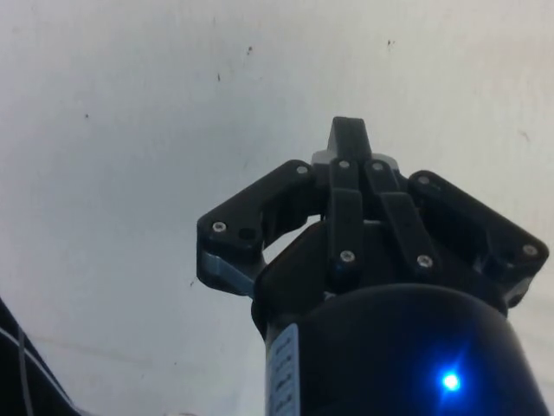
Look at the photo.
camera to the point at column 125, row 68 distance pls Approximately 15.6 inches.
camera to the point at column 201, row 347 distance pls Approximately 26.0 inches.
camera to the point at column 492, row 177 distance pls Approximately 18.1 inches.
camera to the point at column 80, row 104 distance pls Approximately 16.5 inches.
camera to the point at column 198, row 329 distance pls Approximately 24.9 inches.
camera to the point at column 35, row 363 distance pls Approximately 27.5 inches.
